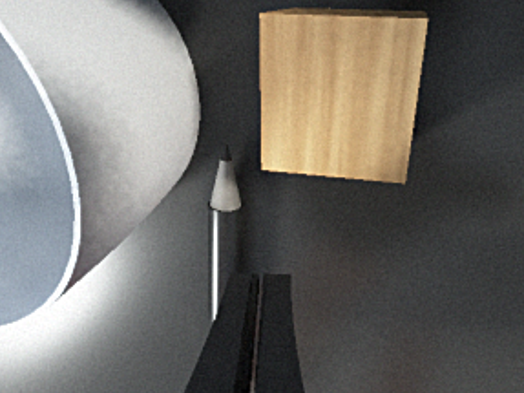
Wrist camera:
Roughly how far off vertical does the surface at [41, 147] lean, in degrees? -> 90
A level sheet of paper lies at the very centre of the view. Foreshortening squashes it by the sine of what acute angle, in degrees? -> 62
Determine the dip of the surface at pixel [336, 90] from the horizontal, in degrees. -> 0
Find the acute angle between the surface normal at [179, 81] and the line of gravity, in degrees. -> 85
